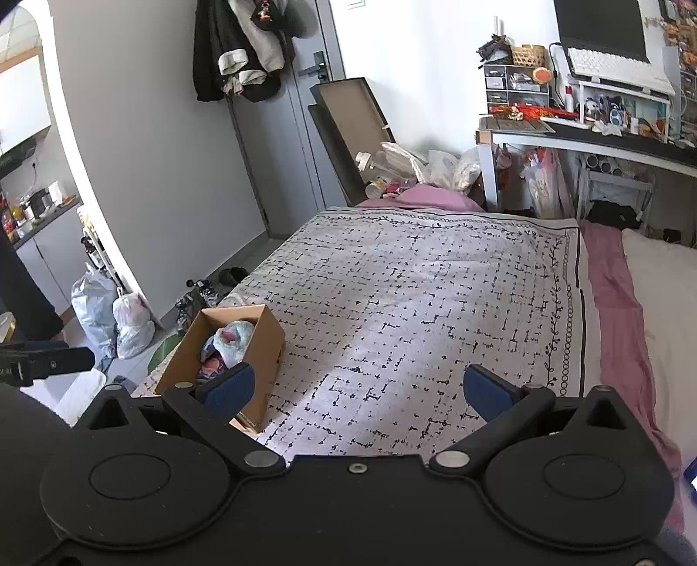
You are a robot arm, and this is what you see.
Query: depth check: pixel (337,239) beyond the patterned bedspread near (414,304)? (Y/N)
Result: Y.
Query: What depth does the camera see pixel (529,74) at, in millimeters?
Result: 785 mm.
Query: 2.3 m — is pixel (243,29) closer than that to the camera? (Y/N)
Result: Y.
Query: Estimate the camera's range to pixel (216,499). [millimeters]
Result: 42 mm.
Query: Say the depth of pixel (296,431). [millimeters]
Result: 429 mm.
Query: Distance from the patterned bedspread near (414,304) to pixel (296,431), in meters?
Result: 0.301 m.
